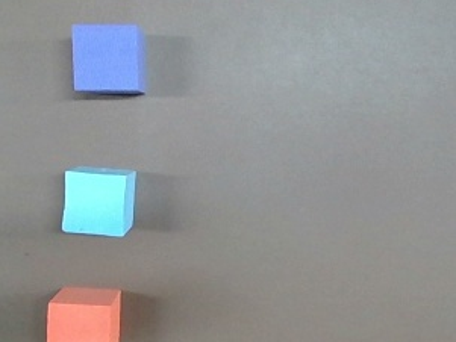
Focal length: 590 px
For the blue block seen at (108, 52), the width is 7 centimetres.
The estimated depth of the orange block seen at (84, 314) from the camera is 58 centimetres.
